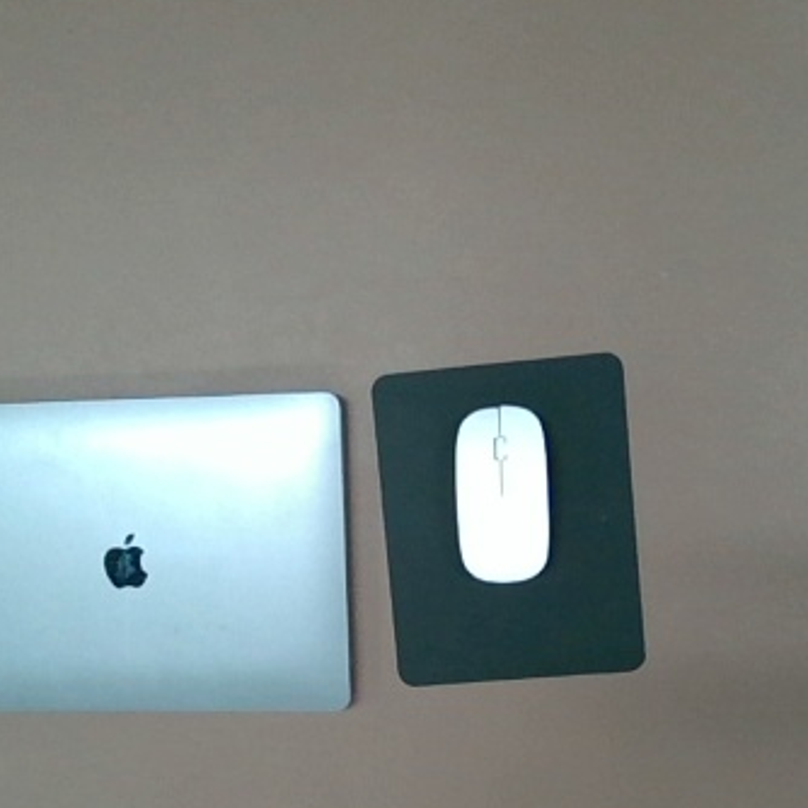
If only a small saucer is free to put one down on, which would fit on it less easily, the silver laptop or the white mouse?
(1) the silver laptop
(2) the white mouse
1
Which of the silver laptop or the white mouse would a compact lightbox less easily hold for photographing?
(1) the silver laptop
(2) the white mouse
1
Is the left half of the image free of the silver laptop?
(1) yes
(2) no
2
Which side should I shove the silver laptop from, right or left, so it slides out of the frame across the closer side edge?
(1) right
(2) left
1
